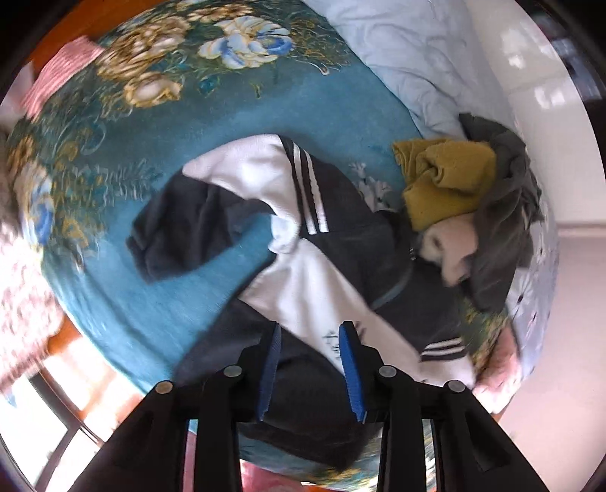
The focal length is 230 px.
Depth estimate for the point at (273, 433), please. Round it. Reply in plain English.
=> Looks like 0.31m.
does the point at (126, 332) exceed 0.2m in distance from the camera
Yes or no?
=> yes
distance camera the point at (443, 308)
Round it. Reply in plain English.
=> Around 0.38m.
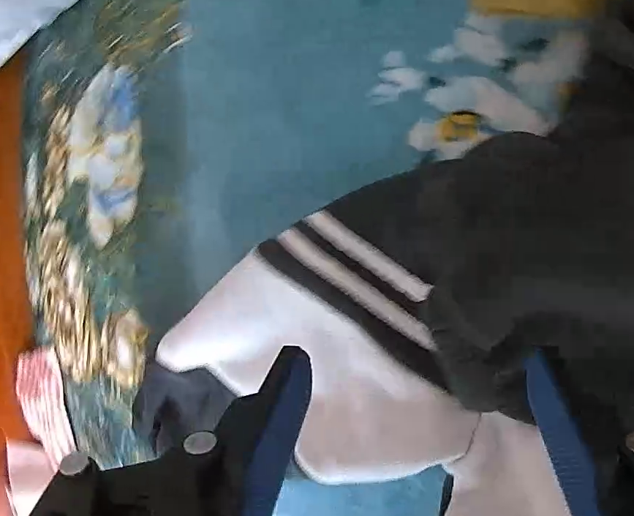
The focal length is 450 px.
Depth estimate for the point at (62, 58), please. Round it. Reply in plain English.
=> Looks like 0.50m.
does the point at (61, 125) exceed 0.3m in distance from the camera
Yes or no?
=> yes
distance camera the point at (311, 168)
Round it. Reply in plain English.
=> Around 0.27m.
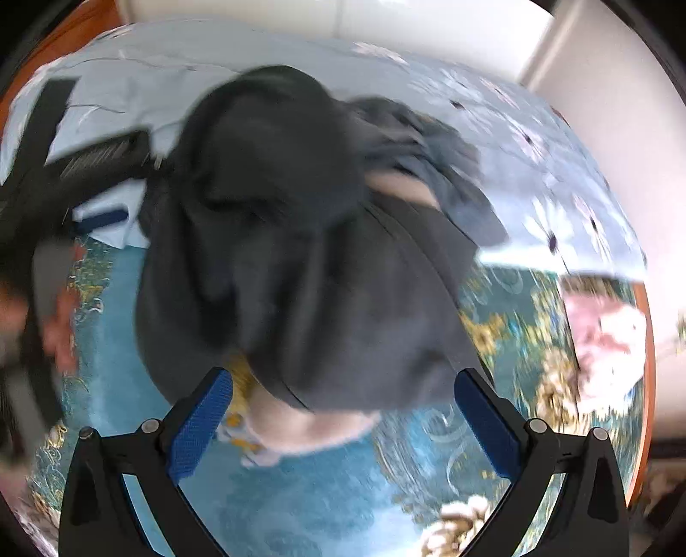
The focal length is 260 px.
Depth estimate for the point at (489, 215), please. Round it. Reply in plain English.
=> Looks like 0.24m.
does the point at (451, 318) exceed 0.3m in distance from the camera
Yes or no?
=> no
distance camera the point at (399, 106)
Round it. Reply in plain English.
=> Around 0.22m.
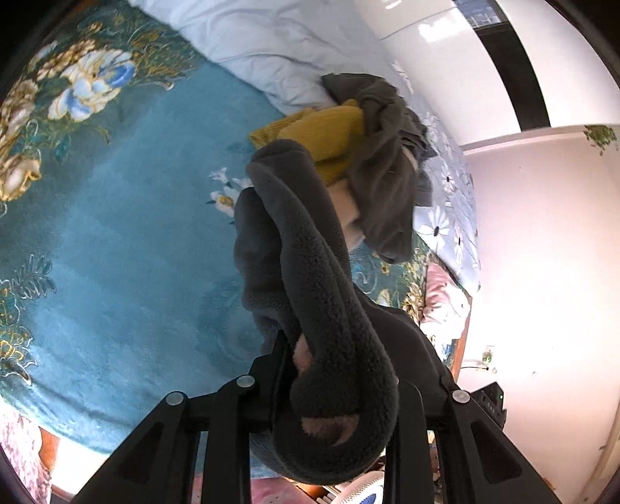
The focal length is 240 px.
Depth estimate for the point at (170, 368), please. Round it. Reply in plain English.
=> Looks like 0.29m.
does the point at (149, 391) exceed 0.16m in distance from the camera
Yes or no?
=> yes
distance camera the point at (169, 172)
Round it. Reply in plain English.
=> Around 0.32m.
